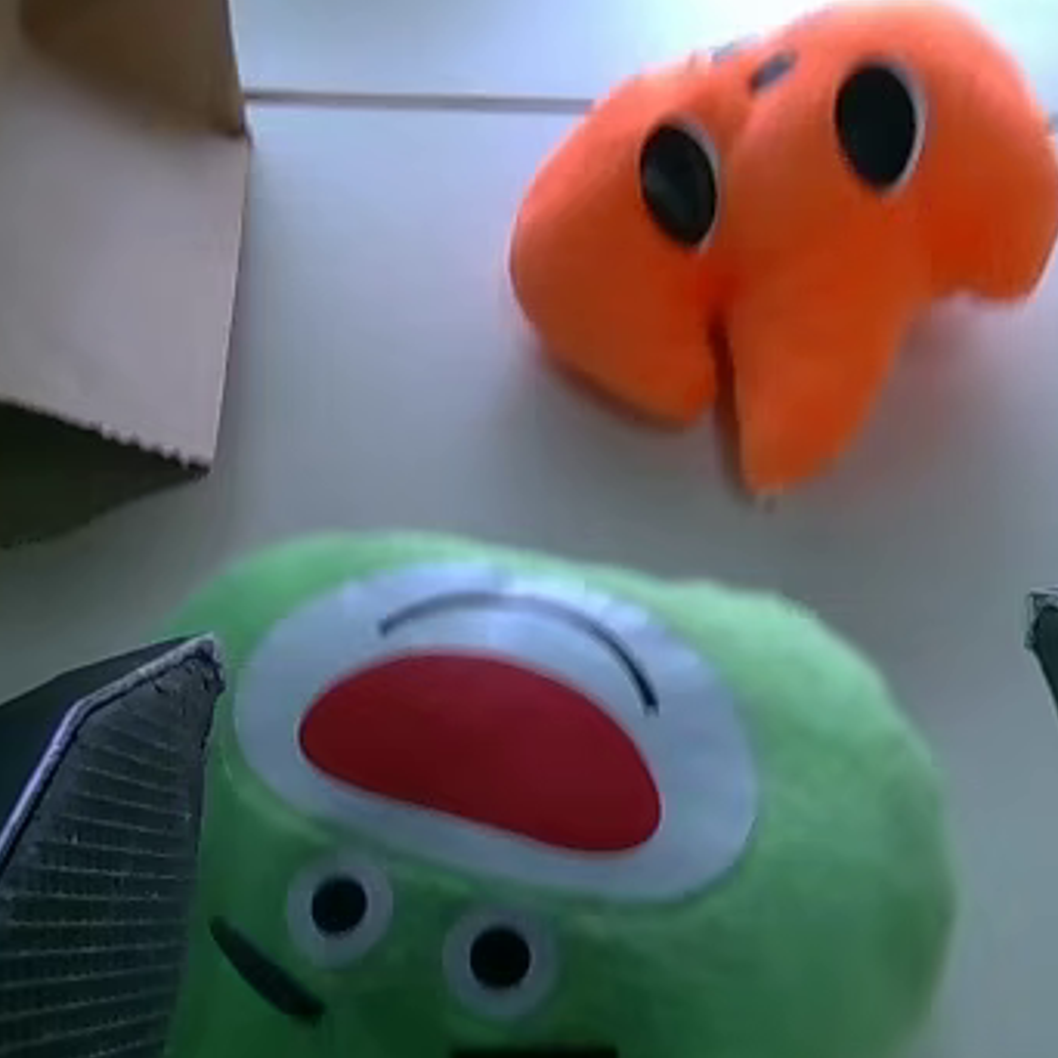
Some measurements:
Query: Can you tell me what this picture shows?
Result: A gripper's dark jaws are on either side of a green plush toy with a red mouth, with an orange plush toy and part of a cardboard box beyond it on a pale surface.
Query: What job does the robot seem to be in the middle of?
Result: Probably picking up a soft toy
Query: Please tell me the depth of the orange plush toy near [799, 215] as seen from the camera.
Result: 18.9 cm
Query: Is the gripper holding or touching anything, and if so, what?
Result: Possibly touching a green plush toy
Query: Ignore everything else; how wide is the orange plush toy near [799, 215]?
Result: 8.5 cm
